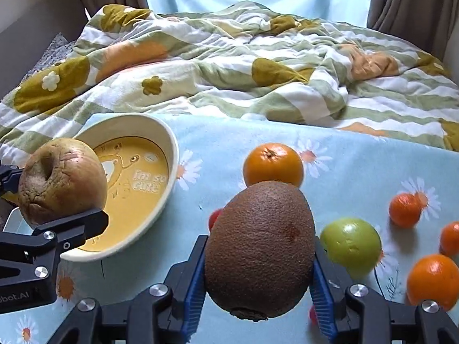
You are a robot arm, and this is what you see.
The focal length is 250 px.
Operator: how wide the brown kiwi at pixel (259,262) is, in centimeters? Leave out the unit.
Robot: 4.5
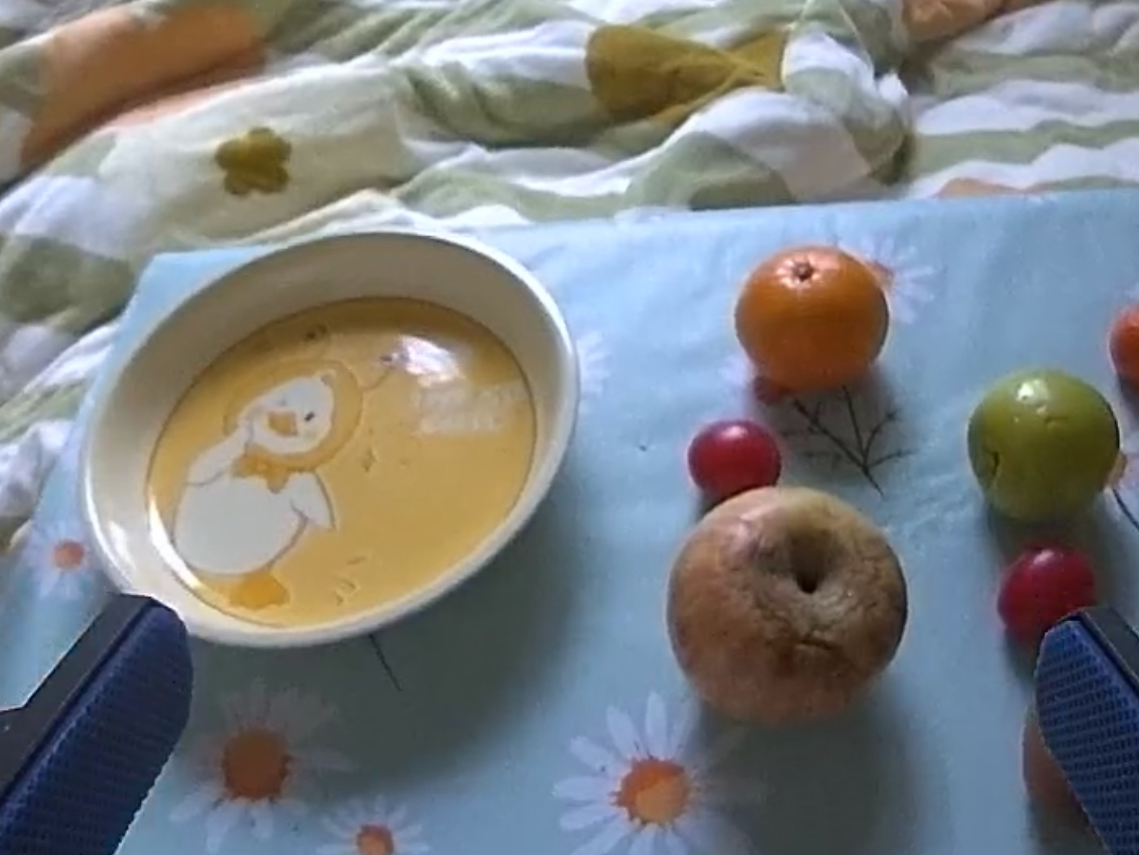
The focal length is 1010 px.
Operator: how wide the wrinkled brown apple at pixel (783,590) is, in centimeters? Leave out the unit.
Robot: 6.8
